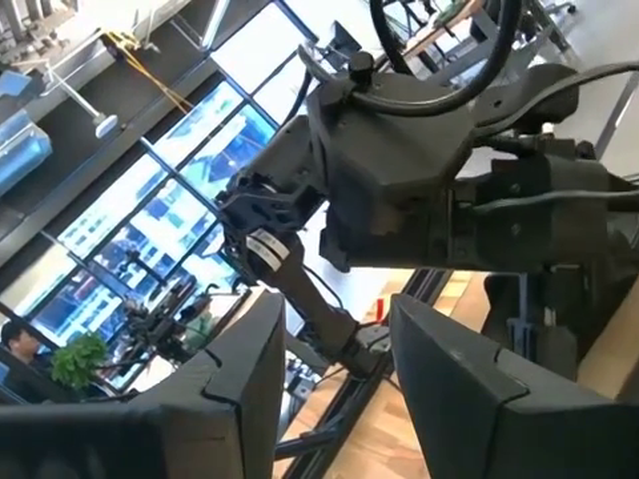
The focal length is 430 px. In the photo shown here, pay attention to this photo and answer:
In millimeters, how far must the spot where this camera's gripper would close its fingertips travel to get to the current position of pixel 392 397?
657

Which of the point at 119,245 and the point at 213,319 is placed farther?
the point at 119,245

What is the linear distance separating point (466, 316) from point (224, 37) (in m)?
4.179

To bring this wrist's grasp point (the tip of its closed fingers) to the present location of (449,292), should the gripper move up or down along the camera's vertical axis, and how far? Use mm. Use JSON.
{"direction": "down", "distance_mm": 76}

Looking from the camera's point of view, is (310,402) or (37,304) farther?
(37,304)

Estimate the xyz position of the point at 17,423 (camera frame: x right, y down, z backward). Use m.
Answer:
(-0.025, 0.015, -0.034)

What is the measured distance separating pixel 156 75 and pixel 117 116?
0.532m

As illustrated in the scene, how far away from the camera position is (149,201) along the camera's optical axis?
159.77 inches

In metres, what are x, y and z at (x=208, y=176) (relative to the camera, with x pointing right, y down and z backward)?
(-1.100, -0.625, -4.240)

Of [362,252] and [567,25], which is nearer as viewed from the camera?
[362,252]

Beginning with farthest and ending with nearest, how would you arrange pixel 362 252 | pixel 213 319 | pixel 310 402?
pixel 213 319 > pixel 310 402 > pixel 362 252

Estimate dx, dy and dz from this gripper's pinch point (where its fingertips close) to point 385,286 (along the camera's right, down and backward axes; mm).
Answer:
(139, 86, -856)

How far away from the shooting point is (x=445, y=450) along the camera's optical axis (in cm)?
7.7

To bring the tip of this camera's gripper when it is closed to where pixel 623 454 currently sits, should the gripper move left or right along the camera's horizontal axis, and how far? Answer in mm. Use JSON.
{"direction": "right", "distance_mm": 20}

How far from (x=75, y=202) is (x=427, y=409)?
174.59 inches

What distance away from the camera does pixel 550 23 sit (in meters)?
3.292

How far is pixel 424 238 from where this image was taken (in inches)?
9.21

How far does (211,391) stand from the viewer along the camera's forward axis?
61mm

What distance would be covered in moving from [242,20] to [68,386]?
373.0 centimetres

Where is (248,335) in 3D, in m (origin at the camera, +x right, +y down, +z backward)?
(-0.013, 0.018, -0.081)

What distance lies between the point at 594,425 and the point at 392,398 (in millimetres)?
713

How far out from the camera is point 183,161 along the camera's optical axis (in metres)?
4.154

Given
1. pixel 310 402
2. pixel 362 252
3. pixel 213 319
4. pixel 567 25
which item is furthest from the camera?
pixel 567 25

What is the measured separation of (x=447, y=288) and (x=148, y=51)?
161.12 inches

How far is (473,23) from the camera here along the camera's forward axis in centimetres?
308.1

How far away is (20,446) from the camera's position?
0.110 feet

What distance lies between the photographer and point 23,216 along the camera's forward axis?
3710mm
